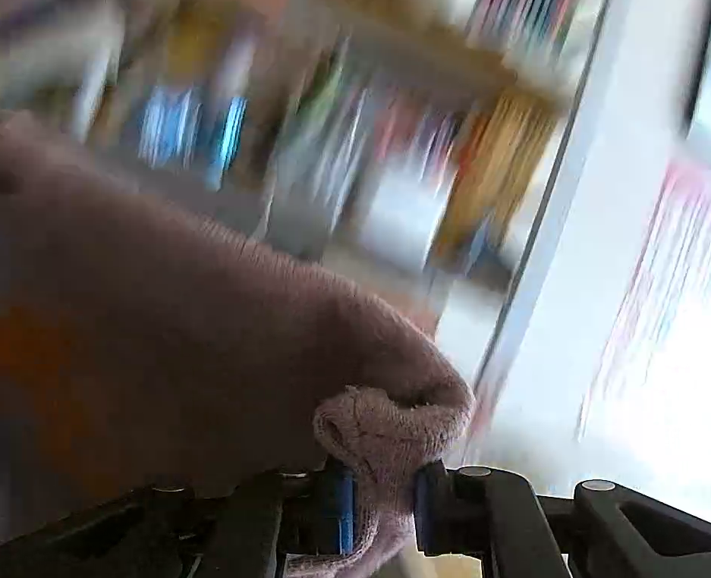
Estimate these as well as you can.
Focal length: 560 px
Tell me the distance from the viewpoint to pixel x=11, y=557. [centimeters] 5.9
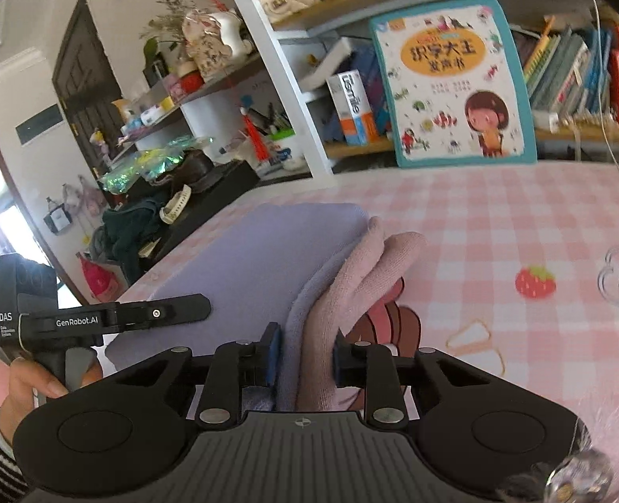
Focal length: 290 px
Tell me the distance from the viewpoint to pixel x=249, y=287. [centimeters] 17.4
